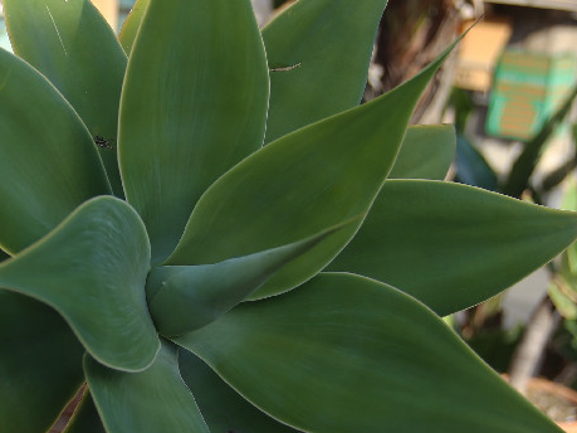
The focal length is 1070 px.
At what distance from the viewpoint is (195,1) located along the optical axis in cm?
118

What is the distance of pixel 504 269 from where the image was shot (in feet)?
4.03

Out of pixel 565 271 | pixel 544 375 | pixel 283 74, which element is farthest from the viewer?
pixel 544 375

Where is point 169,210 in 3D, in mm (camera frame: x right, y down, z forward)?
(-138, -6, 1227)

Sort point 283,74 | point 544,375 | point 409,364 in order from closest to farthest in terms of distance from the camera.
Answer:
point 409,364
point 283,74
point 544,375

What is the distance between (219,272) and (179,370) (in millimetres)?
144

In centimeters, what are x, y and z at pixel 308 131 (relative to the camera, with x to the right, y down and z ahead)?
(2, -9, 114)

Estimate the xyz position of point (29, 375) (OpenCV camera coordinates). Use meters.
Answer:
(-0.26, 0.16, 1.03)

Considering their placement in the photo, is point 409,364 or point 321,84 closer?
point 409,364

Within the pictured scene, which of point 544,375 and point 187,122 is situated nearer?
point 187,122

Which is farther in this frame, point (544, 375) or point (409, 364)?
point (544, 375)

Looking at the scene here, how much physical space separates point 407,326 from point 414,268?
15 cm

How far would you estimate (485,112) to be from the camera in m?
22.1

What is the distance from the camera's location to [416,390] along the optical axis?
3.58 feet

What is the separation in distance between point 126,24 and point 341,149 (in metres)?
0.46

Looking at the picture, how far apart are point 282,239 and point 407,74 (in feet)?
8.78

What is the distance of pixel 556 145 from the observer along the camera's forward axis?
2130cm

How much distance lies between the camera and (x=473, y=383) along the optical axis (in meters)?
1.08

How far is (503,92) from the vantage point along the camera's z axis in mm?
21806

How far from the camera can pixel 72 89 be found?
1256 mm

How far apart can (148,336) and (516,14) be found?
69.3 ft

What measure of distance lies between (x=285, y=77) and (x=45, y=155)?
1.16 feet

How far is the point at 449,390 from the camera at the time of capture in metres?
1.09
